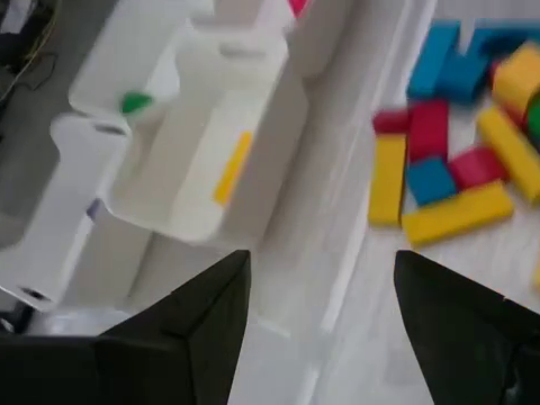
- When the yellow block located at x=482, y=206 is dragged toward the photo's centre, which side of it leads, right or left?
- left
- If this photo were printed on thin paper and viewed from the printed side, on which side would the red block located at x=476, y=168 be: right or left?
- right
